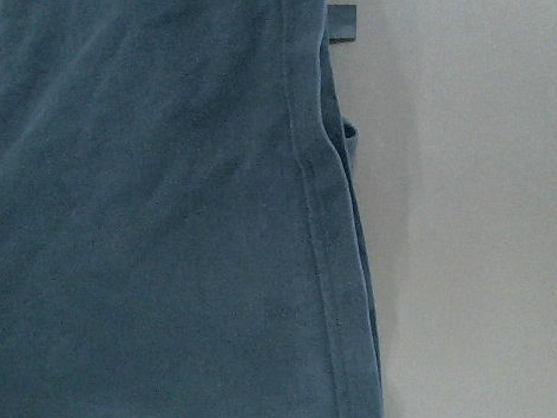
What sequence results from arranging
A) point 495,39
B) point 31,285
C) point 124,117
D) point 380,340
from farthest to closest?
point 31,285, point 124,117, point 380,340, point 495,39

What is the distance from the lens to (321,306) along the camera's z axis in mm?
266

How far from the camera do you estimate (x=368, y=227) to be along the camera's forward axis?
10.43 inches

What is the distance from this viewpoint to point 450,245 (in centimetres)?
25.5

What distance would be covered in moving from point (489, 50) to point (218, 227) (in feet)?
0.50

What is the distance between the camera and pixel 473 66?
0.25 m

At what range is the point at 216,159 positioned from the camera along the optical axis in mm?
275

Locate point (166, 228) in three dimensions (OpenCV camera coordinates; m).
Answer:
(-0.058, 0.010, 0.286)

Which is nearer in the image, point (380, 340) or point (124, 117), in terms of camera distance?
point (380, 340)

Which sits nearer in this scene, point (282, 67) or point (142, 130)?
point (282, 67)

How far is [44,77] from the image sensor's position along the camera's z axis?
299mm

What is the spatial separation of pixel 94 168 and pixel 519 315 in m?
0.23

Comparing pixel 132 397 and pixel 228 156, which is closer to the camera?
pixel 228 156

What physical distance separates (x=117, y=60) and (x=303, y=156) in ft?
0.37

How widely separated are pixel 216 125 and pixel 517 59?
0.14 m

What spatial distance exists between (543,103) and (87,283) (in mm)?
246

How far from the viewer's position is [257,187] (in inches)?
10.60

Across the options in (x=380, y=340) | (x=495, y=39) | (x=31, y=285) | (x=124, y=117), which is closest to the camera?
(x=495, y=39)

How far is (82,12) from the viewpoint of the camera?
0.29 m

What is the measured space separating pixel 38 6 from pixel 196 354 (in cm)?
20.6

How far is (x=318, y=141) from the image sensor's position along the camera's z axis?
25.3 cm

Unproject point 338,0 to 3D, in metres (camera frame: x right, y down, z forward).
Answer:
(0.029, -0.100, 0.263)

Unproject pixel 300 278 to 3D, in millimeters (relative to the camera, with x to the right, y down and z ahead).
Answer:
(11, 34, 267)
